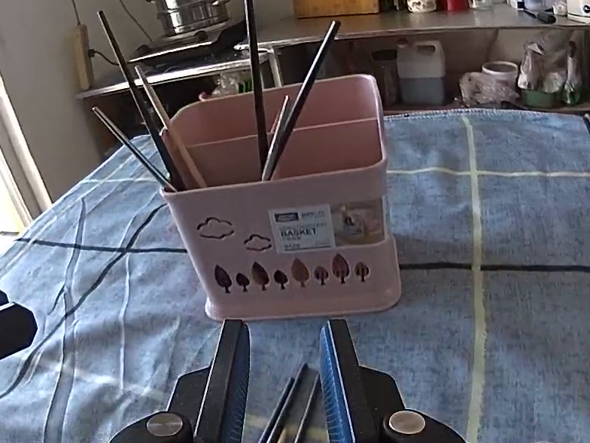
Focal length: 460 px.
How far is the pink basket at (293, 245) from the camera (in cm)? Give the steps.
Real size ≈ 13.7 cm
Edge pixels: (172, 214), (385, 191)
Apparent size = √((385 − 172)² + (214 − 191)²) = 214 px
Depth = focal length × real size ÷ apparent size = 460 × 13.7 ÷ 214 = 29.4 cm
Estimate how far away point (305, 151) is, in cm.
31.0
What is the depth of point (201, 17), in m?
1.395
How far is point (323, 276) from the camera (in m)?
0.313
